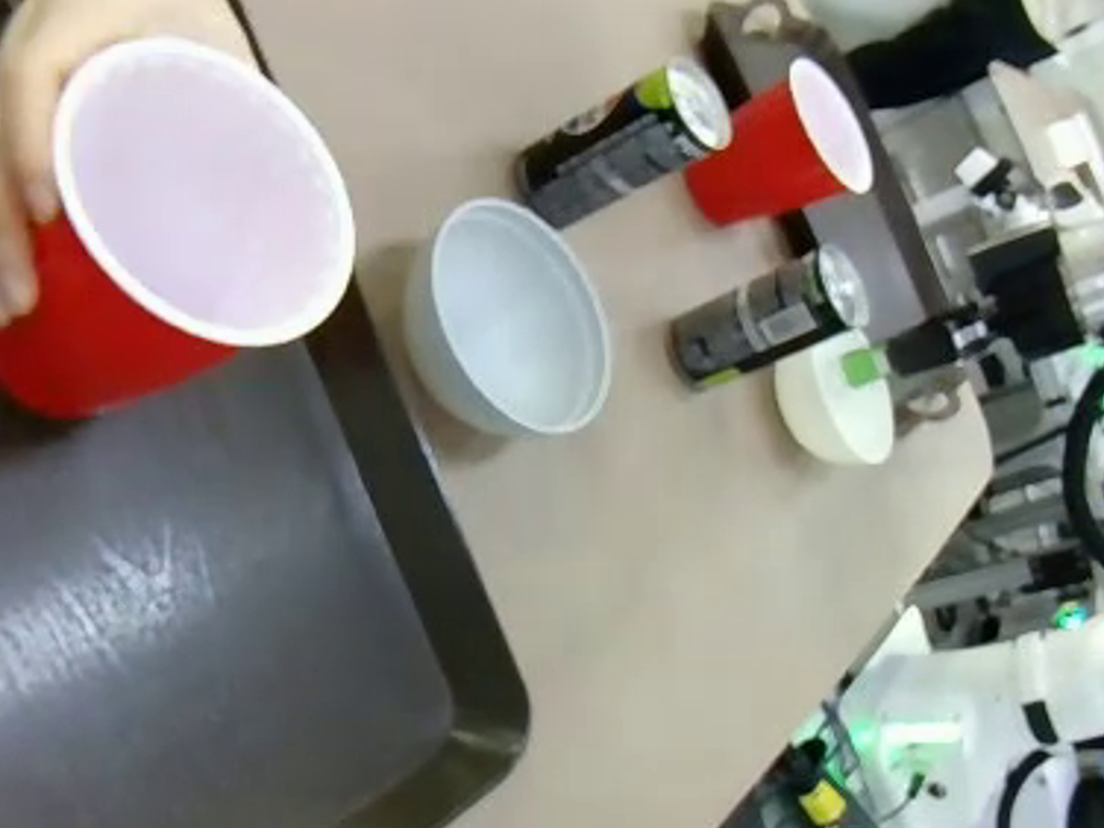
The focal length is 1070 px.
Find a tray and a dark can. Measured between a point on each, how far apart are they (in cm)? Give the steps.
Tray: pixel (54, 679), depth ≈ 34.4 cm
Dark can: pixel (667, 115), depth ≈ 52.1 cm
Difference across the image ≈ 35.8 cm
Depth difference = 52.1 − 34.4 = 17.7 cm
Total distance = √(difference across the image² + depth difference²) = √(35.8² + 17.7²) = 39.9 cm
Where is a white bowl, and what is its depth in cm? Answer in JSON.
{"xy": [506, 327], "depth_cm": 52.5}
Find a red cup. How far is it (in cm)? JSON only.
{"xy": [800, 151], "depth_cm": 65.1}
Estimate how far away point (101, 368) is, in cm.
30.9
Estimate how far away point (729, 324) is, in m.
0.61
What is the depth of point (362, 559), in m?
0.47
